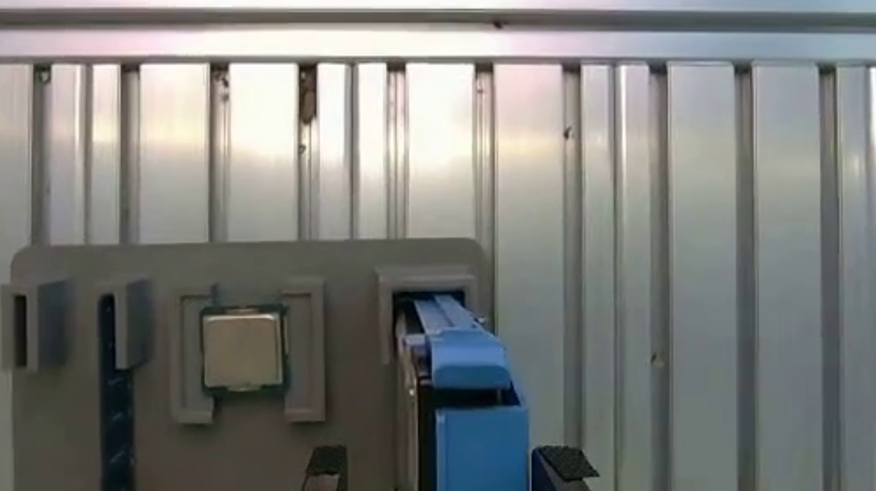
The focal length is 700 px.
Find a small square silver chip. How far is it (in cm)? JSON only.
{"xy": [243, 341], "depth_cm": 28.8}
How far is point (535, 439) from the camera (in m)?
0.309
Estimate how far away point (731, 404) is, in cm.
31.5
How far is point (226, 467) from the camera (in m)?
0.299
